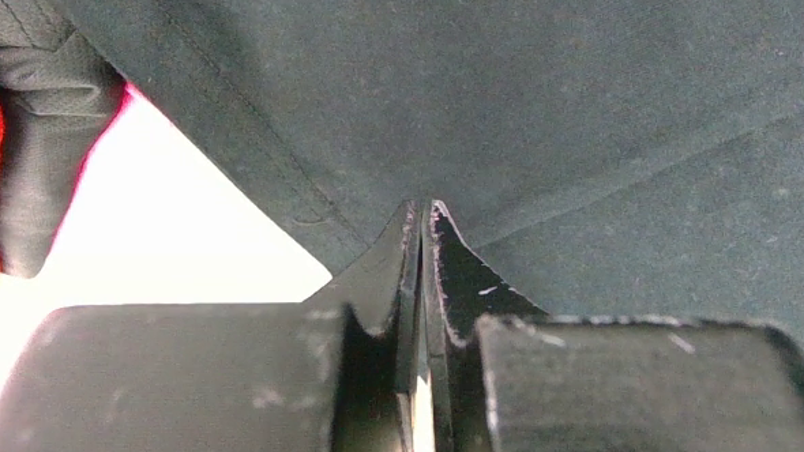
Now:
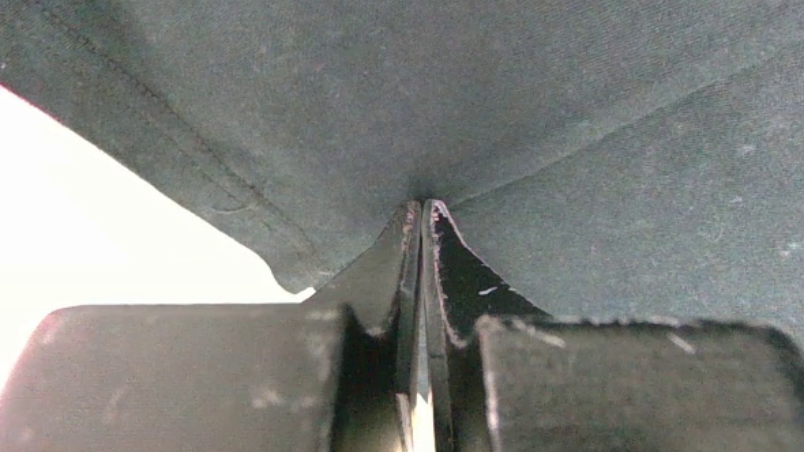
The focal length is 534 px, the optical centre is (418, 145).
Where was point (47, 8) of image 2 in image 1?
[188, 36]
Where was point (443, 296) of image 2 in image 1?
on the gripper
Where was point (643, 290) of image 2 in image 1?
hidden
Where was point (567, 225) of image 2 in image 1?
[615, 256]
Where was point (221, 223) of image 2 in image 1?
[298, 234]
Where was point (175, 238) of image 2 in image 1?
[245, 252]
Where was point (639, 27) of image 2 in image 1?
[688, 80]
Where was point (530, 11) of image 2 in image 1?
[596, 62]
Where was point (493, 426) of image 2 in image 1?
on the gripper
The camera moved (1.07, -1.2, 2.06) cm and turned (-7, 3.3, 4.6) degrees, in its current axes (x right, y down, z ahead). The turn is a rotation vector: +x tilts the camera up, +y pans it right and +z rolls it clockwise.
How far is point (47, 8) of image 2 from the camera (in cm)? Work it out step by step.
In image 1: (188, 36)
Lens distortion: small
Without the rotation = (188, 36) rotated by (7, -3.3, -4.6) degrees = (131, -17)
Disparity in x = 131 − 47 = 84 px
Pixels from centre = 131 − 418 = -287 px
Depth = (focal length × move right − pixels from centre × move ahead) ÷ disparity = (534 × 1.07 − (-287) × 2.06) ÷ 84 = (571.38 − (-591.22)) ÷ 84 = 1162.6 ÷ 84 = 13.8 cm
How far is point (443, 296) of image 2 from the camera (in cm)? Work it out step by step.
In image 1: it moves with the camera, so can't triangulate
Depth by eye ≈ 8.2 cm
